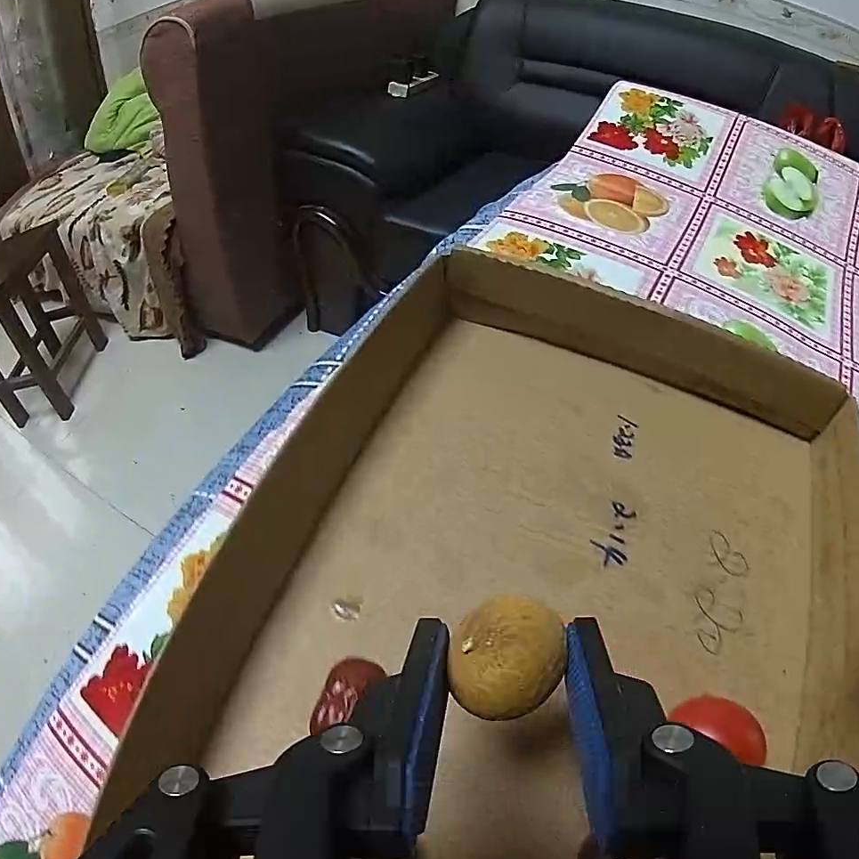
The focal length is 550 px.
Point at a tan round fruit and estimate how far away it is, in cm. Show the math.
Position in the image: (510, 646)
Opposite edges: (506, 595), (506, 718)
Span in the image = 718 − 595 = 123 px
Physical span ≈ 2.7 cm
Depth = focal length × physical span / span in the image = 550 × 2.7 / 123 = 12.1 cm
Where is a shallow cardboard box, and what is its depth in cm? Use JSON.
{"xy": [455, 469], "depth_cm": 21.4}
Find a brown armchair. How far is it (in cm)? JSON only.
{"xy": [243, 55], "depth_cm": 73.5}
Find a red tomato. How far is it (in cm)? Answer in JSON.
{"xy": [727, 723], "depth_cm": 13.9}
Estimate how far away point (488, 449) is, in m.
0.220
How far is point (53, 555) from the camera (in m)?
0.987
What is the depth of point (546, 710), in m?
0.165
